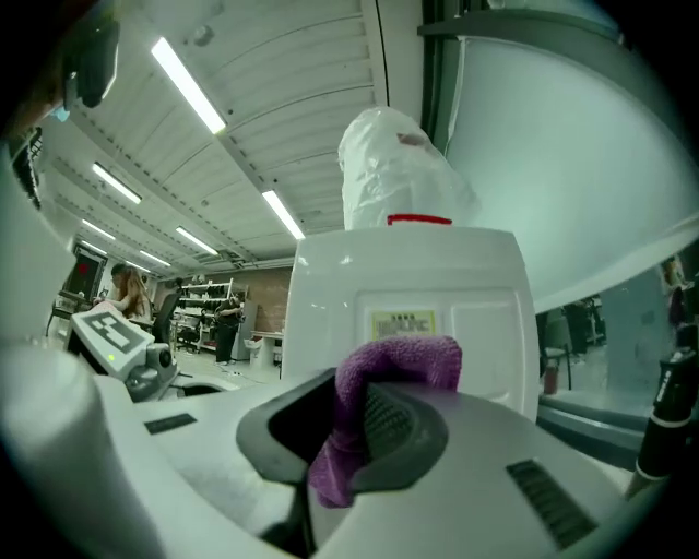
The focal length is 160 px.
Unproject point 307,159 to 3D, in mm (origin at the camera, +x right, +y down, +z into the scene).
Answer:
(-566, -1655, 1856)

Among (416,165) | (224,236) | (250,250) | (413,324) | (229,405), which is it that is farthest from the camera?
(250,250)

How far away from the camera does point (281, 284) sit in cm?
402.5

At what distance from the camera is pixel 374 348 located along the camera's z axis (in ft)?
0.29

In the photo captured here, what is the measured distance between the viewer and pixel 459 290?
144 millimetres

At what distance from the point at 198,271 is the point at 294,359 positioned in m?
6.54

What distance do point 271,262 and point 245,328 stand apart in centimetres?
175.2

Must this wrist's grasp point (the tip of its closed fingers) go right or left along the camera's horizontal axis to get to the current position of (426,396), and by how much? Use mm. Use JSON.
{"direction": "right", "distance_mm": 42}

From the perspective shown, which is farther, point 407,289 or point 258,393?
point 407,289

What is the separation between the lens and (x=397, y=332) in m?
0.14

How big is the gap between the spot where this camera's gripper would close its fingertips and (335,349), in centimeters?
4.2

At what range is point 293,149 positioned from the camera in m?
1.69

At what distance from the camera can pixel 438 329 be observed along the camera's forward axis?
0.14 meters

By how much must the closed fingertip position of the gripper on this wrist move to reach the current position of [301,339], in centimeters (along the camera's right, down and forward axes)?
(-4.1, 0.1, 4.9)

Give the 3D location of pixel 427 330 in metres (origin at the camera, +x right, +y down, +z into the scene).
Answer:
(0.070, 0.042, 0.139)

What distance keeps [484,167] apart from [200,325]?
5.69 metres

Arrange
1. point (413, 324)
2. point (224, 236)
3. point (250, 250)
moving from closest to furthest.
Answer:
point (413, 324) → point (224, 236) → point (250, 250)

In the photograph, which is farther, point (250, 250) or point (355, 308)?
point (250, 250)

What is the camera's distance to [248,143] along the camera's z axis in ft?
4.94

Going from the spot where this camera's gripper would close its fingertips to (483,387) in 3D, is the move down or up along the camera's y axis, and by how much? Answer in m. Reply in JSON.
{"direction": "down", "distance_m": 0.042}

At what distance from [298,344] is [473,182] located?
3.860ft

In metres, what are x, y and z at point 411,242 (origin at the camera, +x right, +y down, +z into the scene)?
(0.065, -0.045, 0.168)

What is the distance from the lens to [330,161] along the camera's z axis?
1.90 meters

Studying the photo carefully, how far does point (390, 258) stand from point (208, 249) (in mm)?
4708

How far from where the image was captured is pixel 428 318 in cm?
14.2

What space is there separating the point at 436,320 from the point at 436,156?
1.039 feet

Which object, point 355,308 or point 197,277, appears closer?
point 355,308
